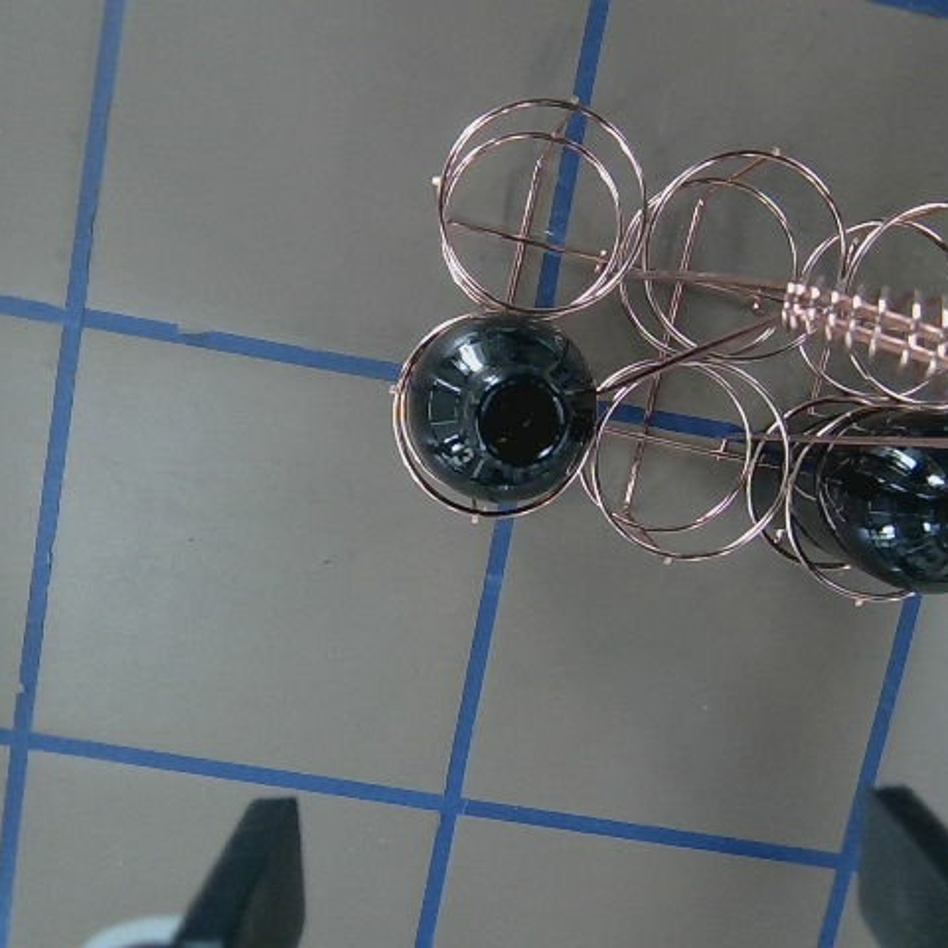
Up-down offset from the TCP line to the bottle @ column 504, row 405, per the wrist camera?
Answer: up: 6.9 centimetres
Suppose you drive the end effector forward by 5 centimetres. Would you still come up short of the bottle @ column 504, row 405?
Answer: yes
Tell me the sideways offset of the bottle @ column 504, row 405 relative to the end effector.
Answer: left: 1.3 centimetres
